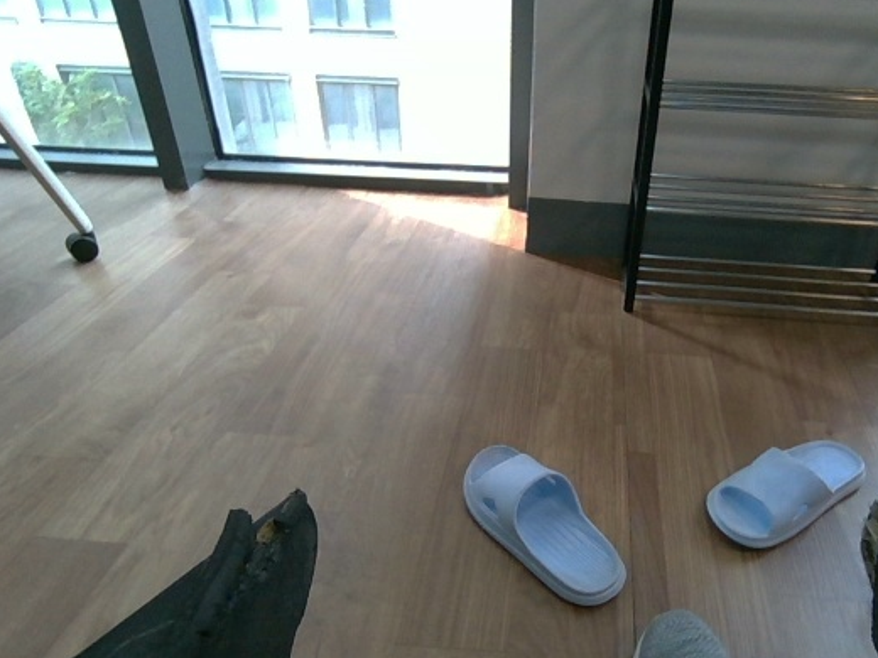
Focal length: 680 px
If the two objects were actually the same size, which would look bigger in the image, the black caster or the slipper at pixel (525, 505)?
A) the black caster
B) the slipper
B
Leave the leftmost of the two items and take the other. Which one gets taken, the black caster or the slipper?
A) the black caster
B) the slipper
B
If the slipper drifted to the left in the image, would it gain clearance from the black caster?
A) no
B) yes
A
If the slipper and the black caster swapped places, would the slipper look bigger to the camera afterward?
A) yes
B) no
B
Looking from the bottom of the picture upward, is the black caster seen earlier than the slipper?
A) no
B) yes
A
